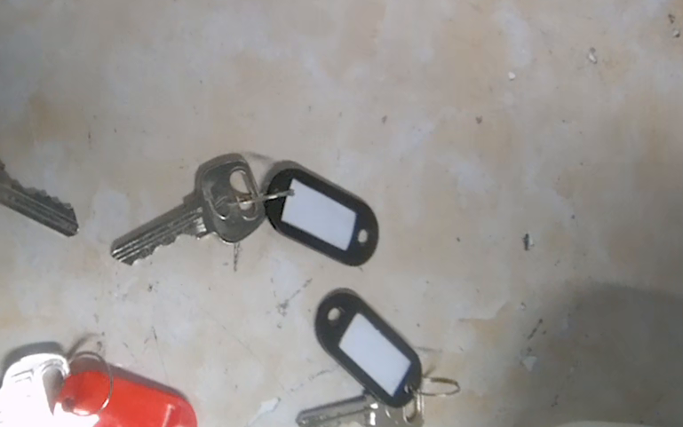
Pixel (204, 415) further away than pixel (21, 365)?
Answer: Yes.
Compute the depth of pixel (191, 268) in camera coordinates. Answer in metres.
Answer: 0.187
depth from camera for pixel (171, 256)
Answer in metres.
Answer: 0.183
